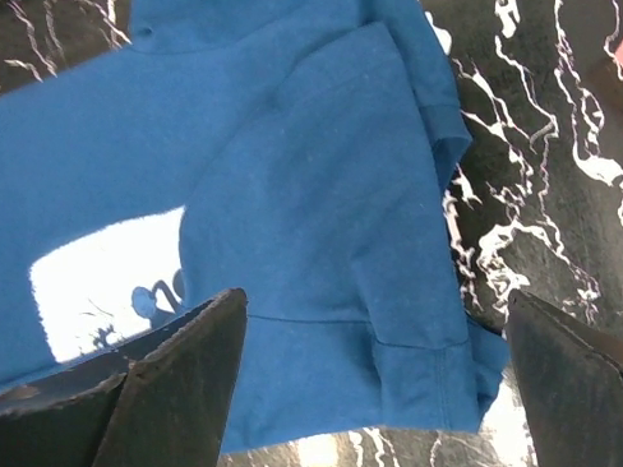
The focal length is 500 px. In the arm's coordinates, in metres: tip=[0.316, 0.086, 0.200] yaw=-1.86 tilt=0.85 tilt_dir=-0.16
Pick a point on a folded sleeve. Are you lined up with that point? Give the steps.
Folded sleeve: at (336, 180)
Spot straight below the gripper: (415, 259)
Error right in the picture ≈ -0.050 m
Error up in the picture ≈ 0.051 m
Picture right, in the arm's axes = (cos(yaw), sin(yaw)) = (cos(-1.86), sin(-1.86)) = (-0.285, -0.958)
Picture up, in the arm's axes = (-sin(yaw), cos(yaw)) = (0.958, -0.285)
Move = error right * picture right + error up * picture up = -0.050 * (-0.285, -0.958) + 0.051 * (0.958, -0.285) = (0.063, 0.033) m
New position = tip + move = (0.316, 0.086) + (0.063, 0.033) = (0.379, 0.119) m
Length of the move = sqrt(0.063^2 + 0.033^2) = 0.071 m
Lined up (within 0.02 m)? 0.071 >= 0.02, so no
